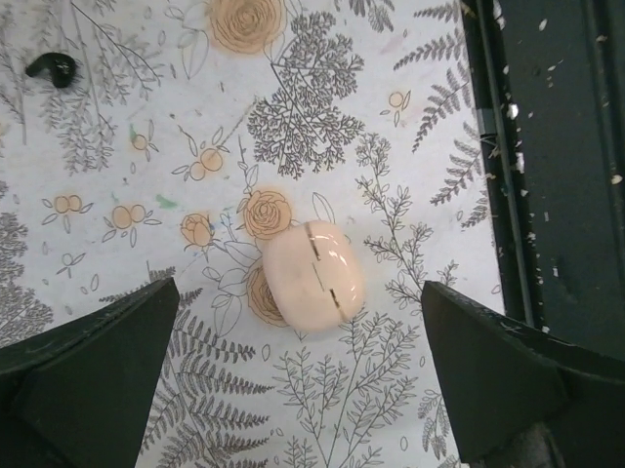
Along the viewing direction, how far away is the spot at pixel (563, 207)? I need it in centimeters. 21.3 centimeters
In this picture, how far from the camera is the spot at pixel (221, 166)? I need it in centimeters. 22.6 centimeters
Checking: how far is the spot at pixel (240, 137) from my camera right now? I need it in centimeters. 22.5 centimeters
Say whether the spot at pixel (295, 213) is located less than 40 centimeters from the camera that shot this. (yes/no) Yes
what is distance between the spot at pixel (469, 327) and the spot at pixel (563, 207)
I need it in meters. 0.141 meters
